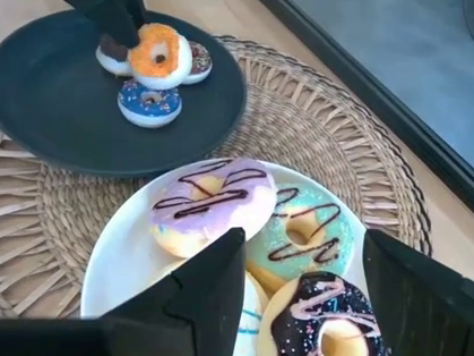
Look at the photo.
Which side should I shove the orange mini donut from, left or right, so it slides out of the frame across the closer side edge? right
Pushing the orange mini donut rightward: does that bring it nearer the image centre? yes
